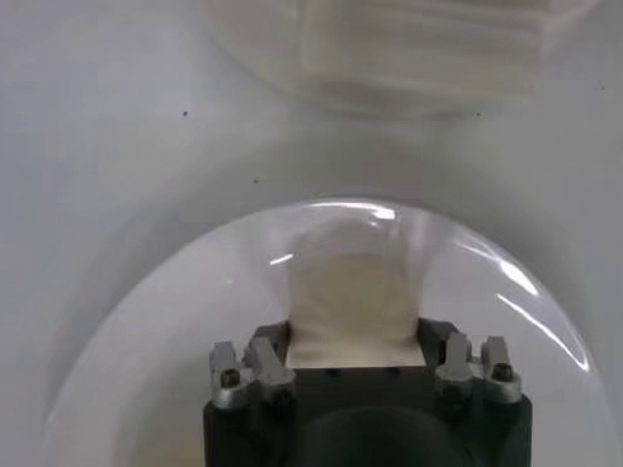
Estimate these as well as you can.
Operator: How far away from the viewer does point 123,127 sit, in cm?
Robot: roughly 26.3 cm
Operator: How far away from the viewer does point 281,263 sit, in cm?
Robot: roughly 23.9 cm
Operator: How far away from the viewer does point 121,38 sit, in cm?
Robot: roughly 27.0 cm
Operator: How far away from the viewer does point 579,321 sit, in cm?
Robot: roughly 26.1 cm
